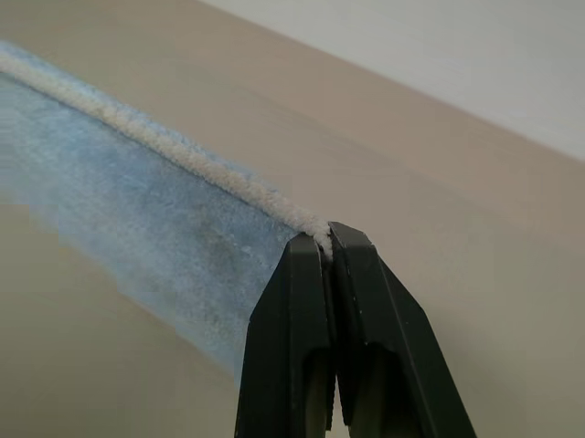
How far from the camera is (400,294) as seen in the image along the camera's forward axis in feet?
0.229

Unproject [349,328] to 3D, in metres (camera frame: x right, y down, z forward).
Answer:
(0.011, 0.020, 0.065)

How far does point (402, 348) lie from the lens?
0.195 ft

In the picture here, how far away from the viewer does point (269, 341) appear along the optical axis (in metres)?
0.062

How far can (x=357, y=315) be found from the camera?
6.3 centimetres

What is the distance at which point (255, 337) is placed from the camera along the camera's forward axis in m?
0.063

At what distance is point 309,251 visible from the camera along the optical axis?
0.260 ft

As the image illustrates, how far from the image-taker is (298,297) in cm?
6.6

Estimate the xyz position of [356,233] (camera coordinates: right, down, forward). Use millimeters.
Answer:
(17, 4, 88)

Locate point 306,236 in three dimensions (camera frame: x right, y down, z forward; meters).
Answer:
(0.005, 0.005, 0.089)

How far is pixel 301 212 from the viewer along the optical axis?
11.7 centimetres

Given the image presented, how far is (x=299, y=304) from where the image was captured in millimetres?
65
